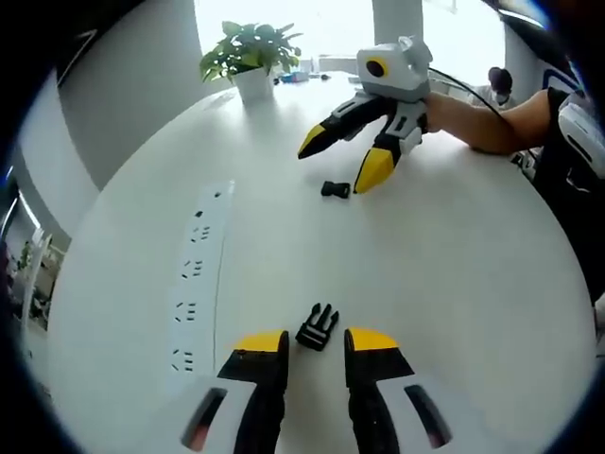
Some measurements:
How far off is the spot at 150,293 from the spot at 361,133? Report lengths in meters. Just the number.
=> 0.382
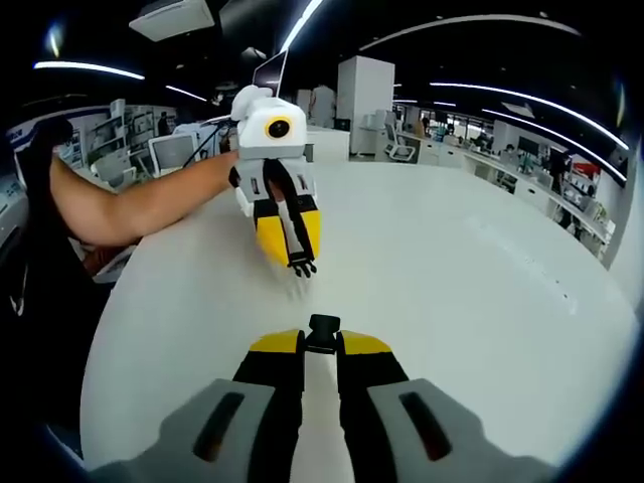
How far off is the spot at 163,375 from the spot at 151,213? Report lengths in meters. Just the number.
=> 0.251
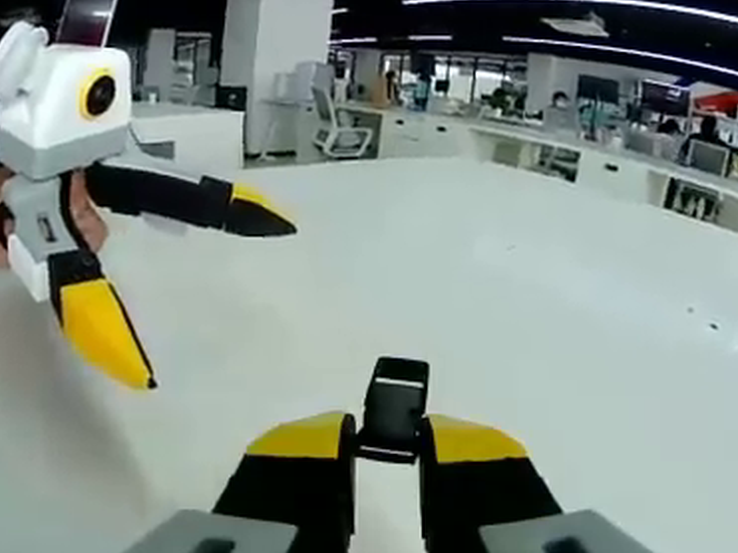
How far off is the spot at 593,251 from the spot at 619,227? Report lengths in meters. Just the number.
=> 0.163
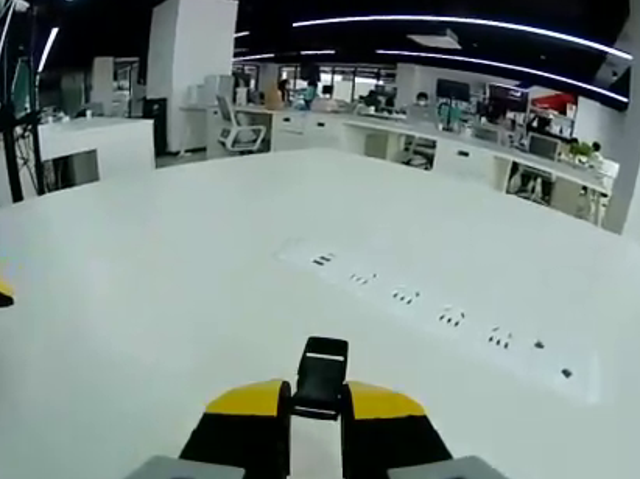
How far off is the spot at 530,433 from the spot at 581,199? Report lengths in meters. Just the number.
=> 3.892
